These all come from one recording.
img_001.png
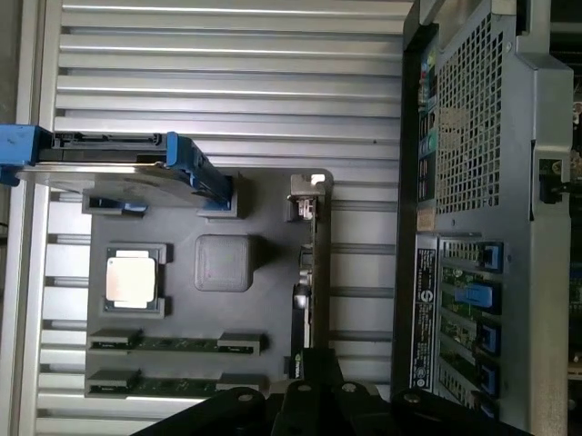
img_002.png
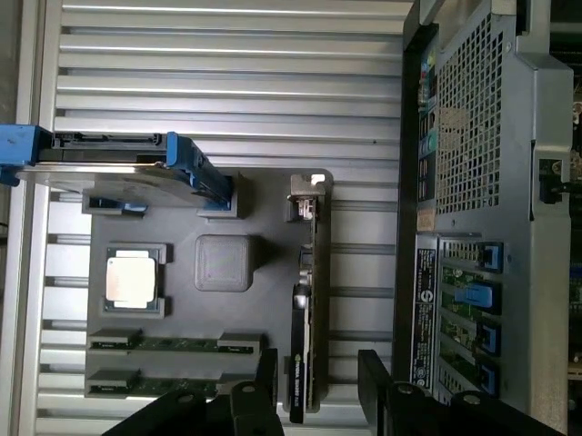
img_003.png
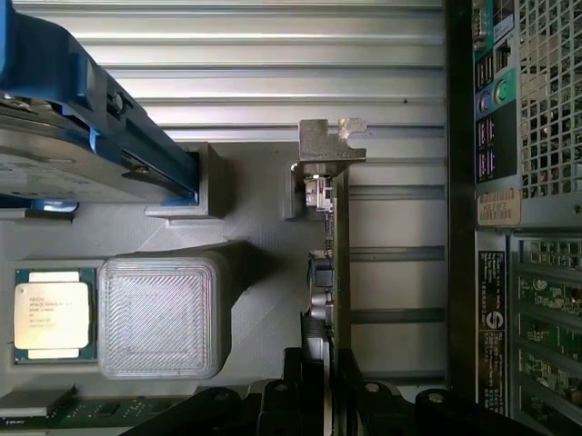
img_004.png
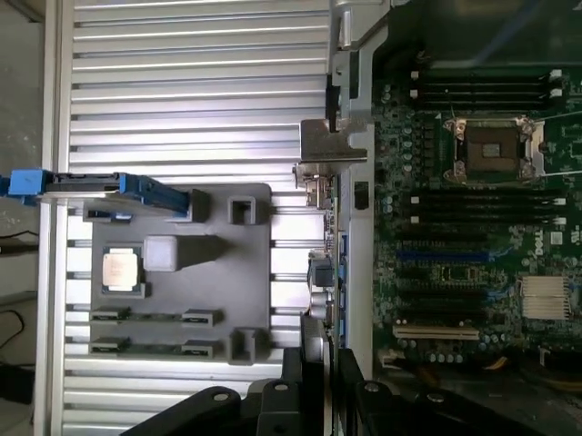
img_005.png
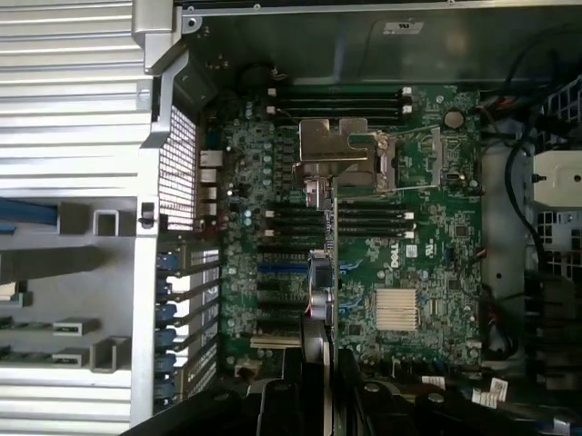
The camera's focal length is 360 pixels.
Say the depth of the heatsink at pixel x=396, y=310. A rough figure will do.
About 0.38 m.
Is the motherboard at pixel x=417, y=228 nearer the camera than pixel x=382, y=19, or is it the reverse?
Pixel x=382, y=19.
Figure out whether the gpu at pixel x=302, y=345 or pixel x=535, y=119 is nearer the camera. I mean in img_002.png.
Pixel x=535, y=119.
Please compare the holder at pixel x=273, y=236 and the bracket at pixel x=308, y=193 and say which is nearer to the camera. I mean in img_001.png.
The bracket.
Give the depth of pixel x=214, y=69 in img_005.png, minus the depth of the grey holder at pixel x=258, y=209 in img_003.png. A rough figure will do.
0.12 m.
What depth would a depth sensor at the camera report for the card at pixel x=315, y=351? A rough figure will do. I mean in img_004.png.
About 0.12 m.
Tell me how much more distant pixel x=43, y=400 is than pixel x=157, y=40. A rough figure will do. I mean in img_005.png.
About 0.16 m.
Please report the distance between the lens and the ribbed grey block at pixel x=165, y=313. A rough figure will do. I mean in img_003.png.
About 0.08 m.
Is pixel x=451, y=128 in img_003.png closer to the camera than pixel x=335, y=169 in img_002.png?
Yes.
